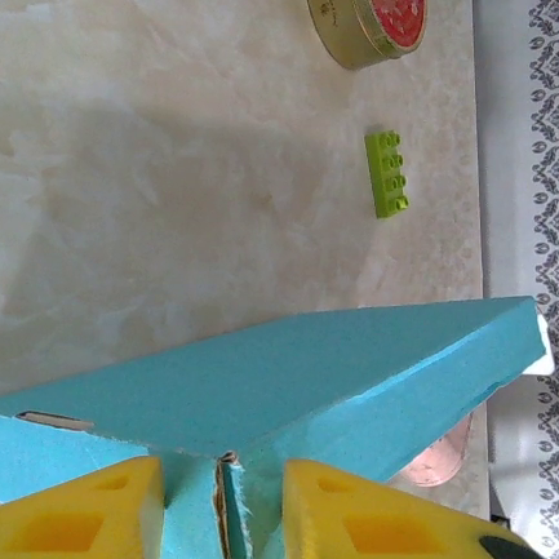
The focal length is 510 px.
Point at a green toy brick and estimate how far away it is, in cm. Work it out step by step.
Location: (380, 145)
Endpoints: (381, 132), (393, 215)
Span in pixels = √((393 - 381)² + (215 - 132)²) = 84 px
True span ≈ 6.2 cm
Distance = focal length · true span / span in pixels = 510 · 6.2 / 84 = 37.6 cm
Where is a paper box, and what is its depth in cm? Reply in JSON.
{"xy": [351, 390], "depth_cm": 12.0}
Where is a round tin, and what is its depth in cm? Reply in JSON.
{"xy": [369, 23], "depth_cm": 31.4}
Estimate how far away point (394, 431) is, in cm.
12.7
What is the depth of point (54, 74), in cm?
20.1
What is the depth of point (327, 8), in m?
0.320
